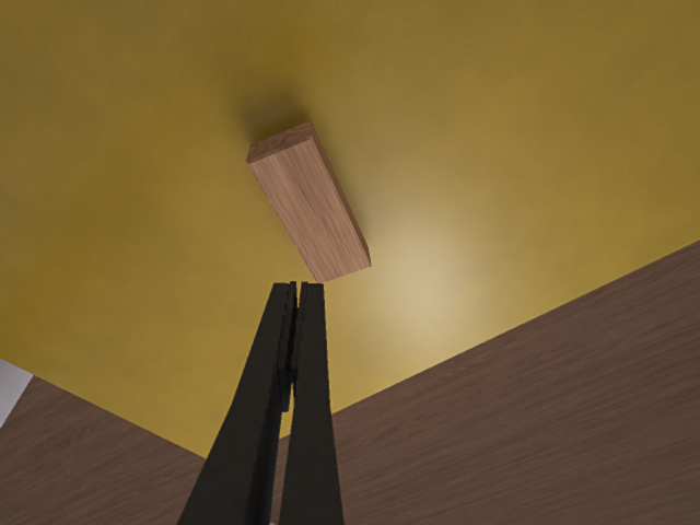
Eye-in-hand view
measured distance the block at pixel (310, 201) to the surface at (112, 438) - 2.257 metres
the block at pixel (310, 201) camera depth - 0.184 metres
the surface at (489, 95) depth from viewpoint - 0.180 metres
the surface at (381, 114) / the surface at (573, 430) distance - 2.541 metres
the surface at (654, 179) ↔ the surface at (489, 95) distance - 0.102 metres
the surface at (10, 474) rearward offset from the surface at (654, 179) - 1.893 metres
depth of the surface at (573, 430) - 2.234 metres
